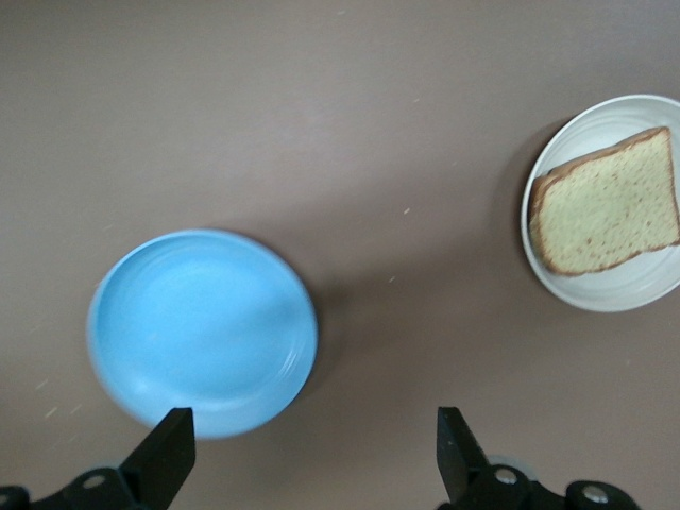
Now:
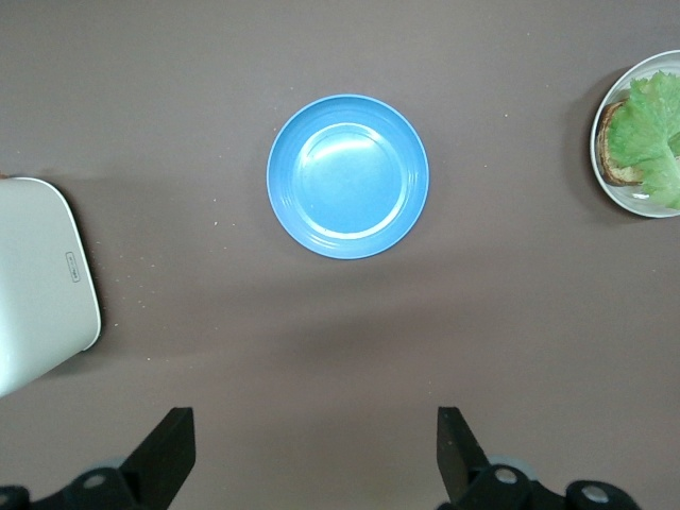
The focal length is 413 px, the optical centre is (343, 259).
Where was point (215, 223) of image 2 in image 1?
[50, 412]
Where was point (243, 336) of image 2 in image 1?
out of view
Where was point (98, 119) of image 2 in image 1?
out of view
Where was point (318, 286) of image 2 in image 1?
[205, 460]
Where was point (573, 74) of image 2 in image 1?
[486, 144]
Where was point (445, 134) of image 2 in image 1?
[330, 250]
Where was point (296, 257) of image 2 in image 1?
hidden
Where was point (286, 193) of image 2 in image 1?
[131, 365]
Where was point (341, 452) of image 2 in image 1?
out of view
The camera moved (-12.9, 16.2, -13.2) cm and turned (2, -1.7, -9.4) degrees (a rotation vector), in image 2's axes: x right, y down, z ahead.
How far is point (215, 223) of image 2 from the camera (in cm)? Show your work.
Same point in image 1: (50, 412)
Lens distortion: small
With the camera's turn undone = (50, 412) rotated by (-2, 1.7, 9.4) degrees = (43, 376)
Disparity in x = 43 - 215 = -172 px
Pixels from centre = 43 - 343 = -300 px
Depth = (focal length * move right - pixels from centre * move ahead) / disparity = (413 * (-12.9) - (-300) * (-13.2)) / (-172) = (-5327.7 - 3960) / (-172) = -9287.7 / (-172) = 54.0 cm
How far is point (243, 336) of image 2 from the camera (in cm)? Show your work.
Same point in image 1: out of view, so can't triangulate
Depth by eye: about 56.3 cm
